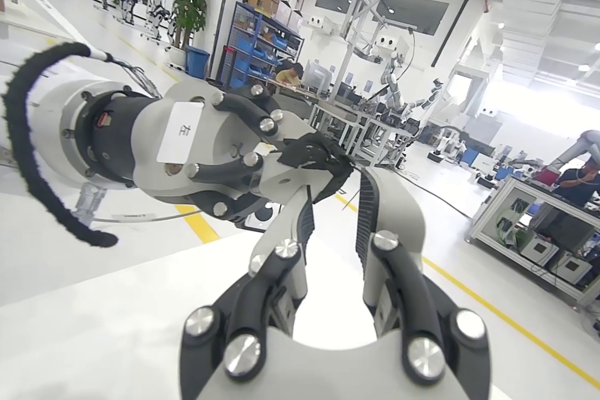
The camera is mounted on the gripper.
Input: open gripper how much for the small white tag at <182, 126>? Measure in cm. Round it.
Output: 2 centimetres
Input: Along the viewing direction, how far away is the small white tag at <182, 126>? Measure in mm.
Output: 138 millimetres
